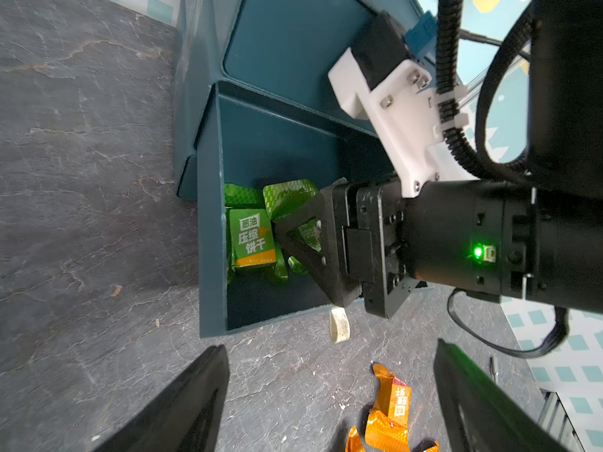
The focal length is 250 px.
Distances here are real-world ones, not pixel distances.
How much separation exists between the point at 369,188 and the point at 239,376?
205 mm

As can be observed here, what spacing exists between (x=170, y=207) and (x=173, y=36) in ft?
0.801

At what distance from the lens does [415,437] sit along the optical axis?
1.004 feet

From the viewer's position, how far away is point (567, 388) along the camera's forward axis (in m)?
0.525

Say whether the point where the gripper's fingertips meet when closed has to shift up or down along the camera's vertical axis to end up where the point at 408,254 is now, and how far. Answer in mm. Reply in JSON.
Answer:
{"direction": "up", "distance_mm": 33}

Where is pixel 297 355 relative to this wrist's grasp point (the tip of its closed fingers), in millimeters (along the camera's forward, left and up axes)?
(176, 13, -80)

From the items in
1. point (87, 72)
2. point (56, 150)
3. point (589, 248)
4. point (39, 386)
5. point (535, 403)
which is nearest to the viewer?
point (589, 248)

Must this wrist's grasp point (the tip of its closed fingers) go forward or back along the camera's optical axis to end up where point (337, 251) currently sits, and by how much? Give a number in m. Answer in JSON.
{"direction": "forward", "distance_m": 0.049}

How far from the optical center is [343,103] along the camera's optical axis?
156 millimetres

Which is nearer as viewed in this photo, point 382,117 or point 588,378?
point 382,117

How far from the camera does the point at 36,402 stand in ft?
0.586

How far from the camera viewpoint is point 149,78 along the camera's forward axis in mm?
311

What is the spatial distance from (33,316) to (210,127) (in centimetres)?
16.9

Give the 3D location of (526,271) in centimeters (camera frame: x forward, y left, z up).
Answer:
(10.4, -10.1, -1.9)

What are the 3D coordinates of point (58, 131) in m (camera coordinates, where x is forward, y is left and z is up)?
(0.243, 0.211, 0.078)

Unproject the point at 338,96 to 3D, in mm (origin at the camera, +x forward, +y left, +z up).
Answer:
(158, -24, 78)

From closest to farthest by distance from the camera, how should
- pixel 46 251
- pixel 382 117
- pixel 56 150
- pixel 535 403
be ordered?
pixel 382 117 < pixel 46 251 < pixel 56 150 < pixel 535 403

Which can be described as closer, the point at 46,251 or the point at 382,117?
the point at 382,117

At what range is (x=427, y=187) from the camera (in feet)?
0.455

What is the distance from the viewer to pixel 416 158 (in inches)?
5.53

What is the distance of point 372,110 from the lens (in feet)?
0.467

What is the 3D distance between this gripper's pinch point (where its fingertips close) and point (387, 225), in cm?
6.7

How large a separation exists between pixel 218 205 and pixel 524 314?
77.1cm

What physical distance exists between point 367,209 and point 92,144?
0.873 feet

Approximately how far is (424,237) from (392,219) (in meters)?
0.021

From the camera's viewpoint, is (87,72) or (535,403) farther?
(535,403)

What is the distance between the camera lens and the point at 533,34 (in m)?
0.078
